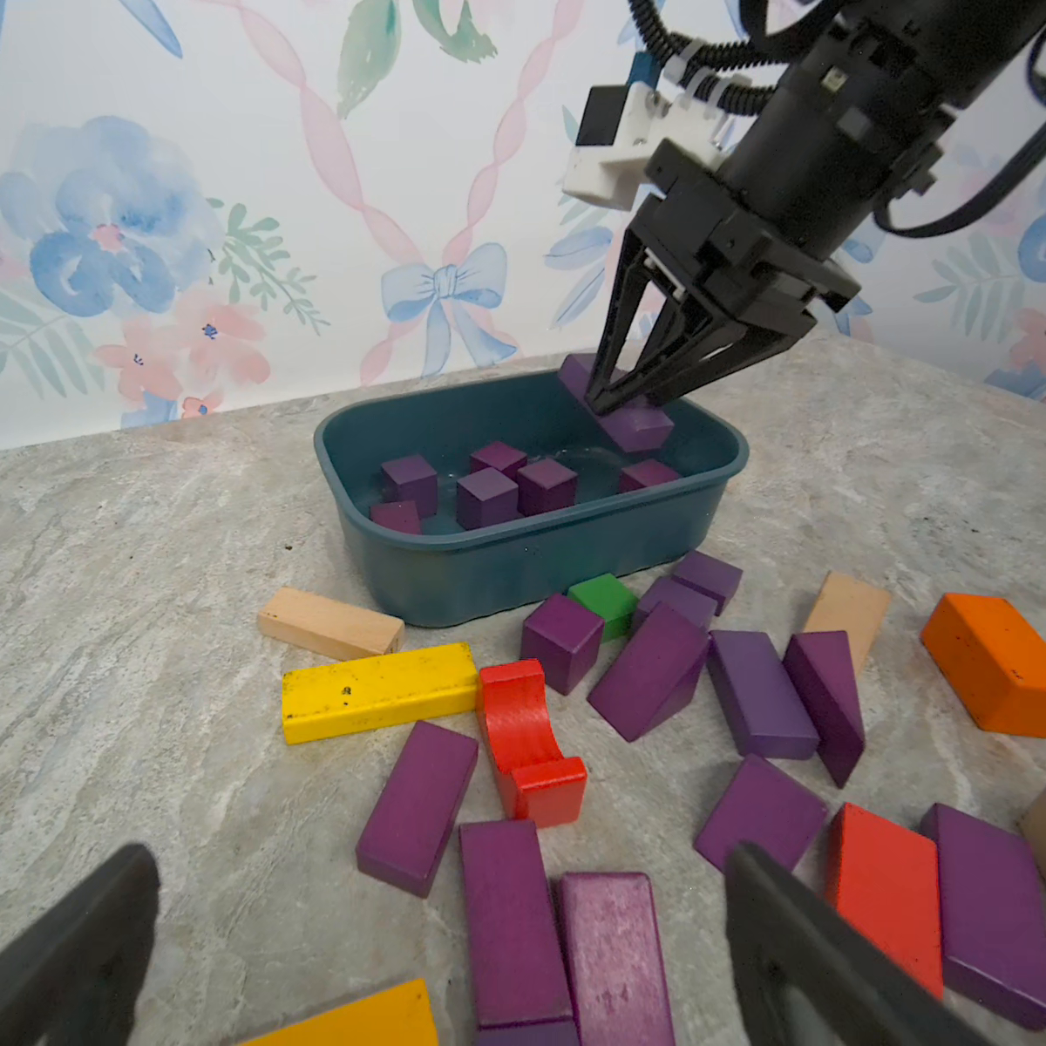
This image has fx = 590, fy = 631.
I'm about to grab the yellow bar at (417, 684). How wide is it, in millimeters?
30 millimeters
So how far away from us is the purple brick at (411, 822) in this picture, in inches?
8.6 inches
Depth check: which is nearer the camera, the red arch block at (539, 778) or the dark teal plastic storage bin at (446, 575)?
the red arch block
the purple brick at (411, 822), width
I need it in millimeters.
29 millimeters
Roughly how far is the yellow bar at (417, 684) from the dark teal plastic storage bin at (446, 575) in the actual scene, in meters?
0.050 meters
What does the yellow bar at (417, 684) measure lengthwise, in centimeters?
8.8 centimeters
